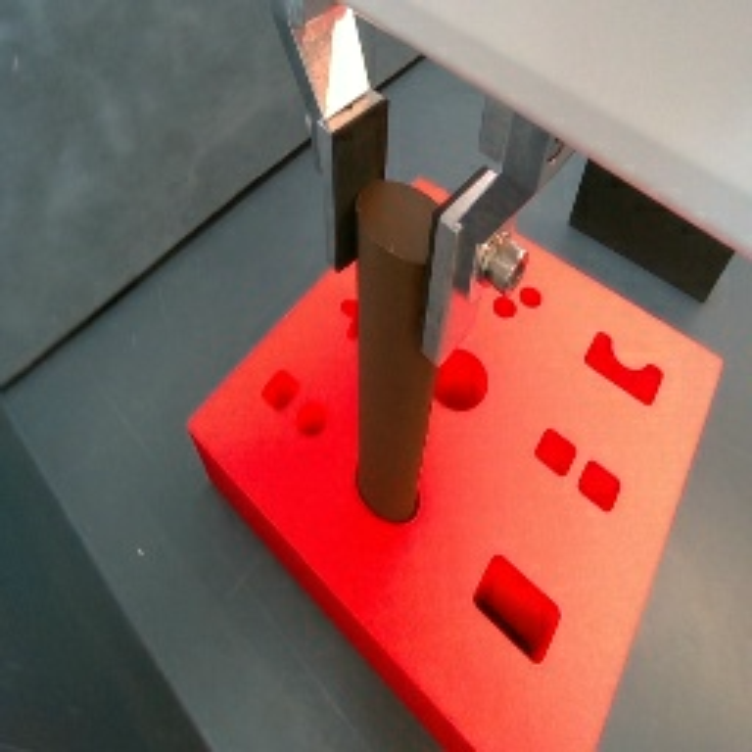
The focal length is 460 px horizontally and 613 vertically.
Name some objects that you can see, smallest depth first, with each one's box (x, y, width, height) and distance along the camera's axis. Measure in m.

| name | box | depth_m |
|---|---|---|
| red block with holes | [191, 241, 529, 511] | 0.257 |
| black rectangular block | [570, 162, 164, 141] | 0.384 |

